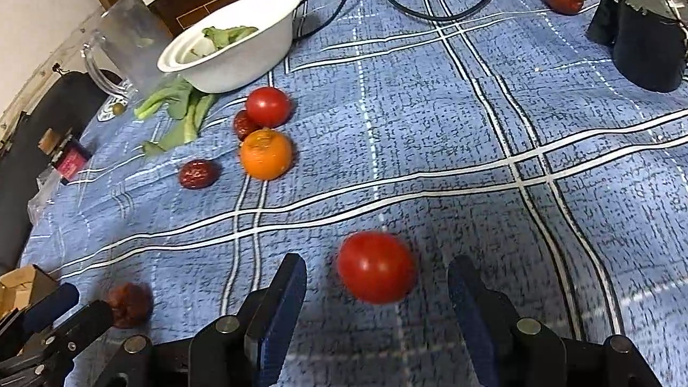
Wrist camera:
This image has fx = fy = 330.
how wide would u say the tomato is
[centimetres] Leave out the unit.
3.2

